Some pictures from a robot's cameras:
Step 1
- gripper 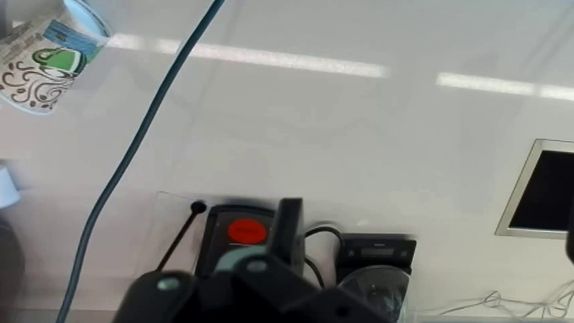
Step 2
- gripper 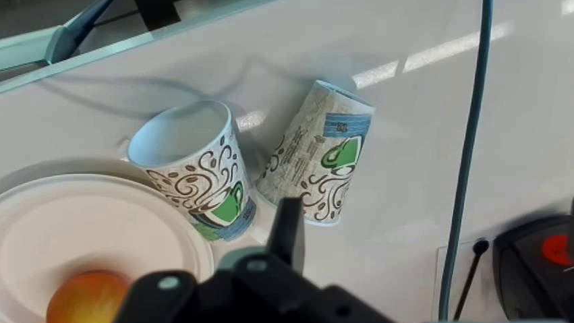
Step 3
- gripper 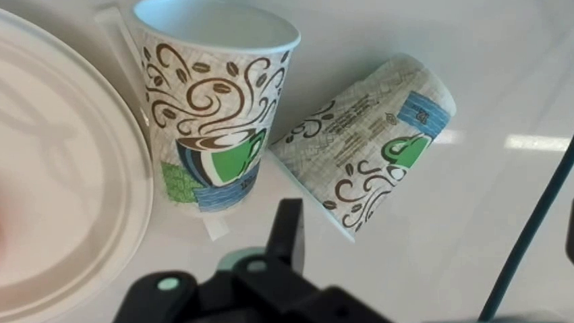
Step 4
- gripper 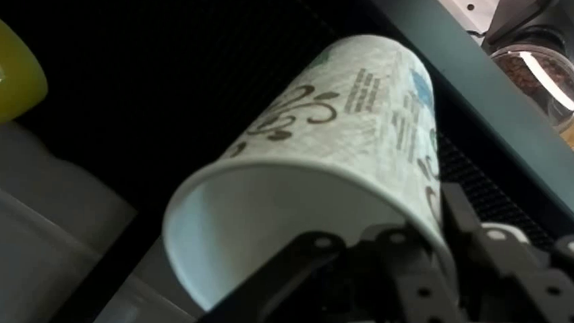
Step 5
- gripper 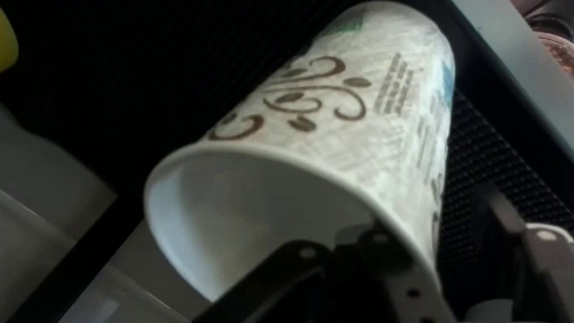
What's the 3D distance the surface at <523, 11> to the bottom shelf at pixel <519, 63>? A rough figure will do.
50cm
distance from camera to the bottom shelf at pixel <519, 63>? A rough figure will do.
20cm
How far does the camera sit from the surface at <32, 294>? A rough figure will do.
39cm
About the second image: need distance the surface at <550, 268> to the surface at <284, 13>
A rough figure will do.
39cm
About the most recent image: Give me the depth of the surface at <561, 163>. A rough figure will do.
21cm
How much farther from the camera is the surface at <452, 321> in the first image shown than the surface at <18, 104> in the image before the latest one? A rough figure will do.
54cm
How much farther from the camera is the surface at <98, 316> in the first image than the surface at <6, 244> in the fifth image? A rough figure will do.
46cm
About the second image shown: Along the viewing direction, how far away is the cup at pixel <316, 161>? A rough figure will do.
42cm
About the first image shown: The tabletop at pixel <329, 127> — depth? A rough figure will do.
68cm
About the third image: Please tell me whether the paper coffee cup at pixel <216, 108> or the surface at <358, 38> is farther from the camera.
The surface at <358, 38>
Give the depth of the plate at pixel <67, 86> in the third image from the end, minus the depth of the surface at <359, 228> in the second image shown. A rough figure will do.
-25cm
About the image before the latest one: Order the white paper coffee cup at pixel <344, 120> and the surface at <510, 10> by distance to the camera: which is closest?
The white paper coffee cup at pixel <344, 120>
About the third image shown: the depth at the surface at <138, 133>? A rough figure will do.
32cm
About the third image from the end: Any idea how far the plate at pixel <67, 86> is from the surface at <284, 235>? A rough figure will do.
23cm
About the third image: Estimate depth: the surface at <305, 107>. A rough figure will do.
36cm
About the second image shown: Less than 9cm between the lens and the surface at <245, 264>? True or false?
False
